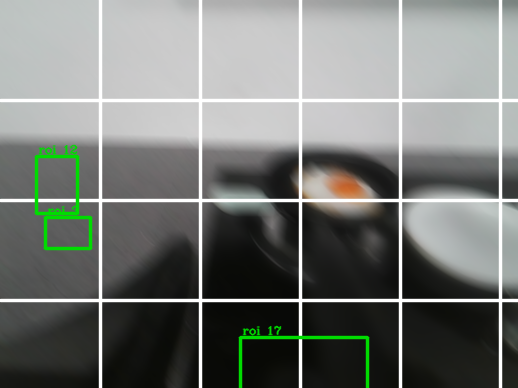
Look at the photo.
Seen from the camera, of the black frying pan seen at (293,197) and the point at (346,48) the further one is the point at (346,48).
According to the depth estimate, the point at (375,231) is 51.9 cm from the camera.
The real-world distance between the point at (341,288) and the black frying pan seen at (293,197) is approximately 37.9 cm.
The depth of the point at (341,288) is 9.8 cm.
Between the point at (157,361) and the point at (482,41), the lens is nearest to the point at (157,361).
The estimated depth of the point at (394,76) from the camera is 68.9 cm.
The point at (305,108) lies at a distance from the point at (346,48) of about 12.3 cm.
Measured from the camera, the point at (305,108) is 72.2 cm away.
